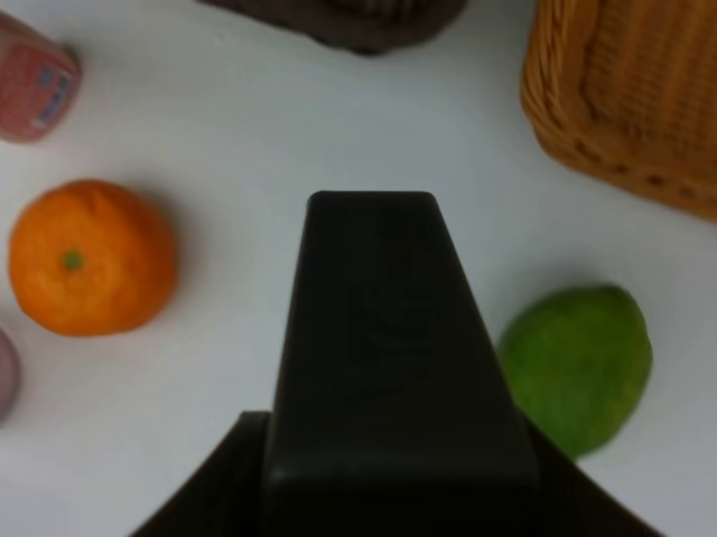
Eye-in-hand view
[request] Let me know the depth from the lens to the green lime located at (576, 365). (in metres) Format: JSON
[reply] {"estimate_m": 0.290}
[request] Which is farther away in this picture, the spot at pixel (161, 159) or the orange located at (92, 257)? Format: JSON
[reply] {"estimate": "spot at pixel (161, 159)"}
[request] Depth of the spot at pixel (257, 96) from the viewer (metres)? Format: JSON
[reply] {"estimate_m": 0.354}
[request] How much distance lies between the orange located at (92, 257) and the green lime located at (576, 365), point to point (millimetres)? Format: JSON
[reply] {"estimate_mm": 215}
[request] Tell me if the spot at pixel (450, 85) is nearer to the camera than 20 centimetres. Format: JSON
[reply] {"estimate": false}
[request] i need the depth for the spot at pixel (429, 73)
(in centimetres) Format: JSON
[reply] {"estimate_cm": 35.5}
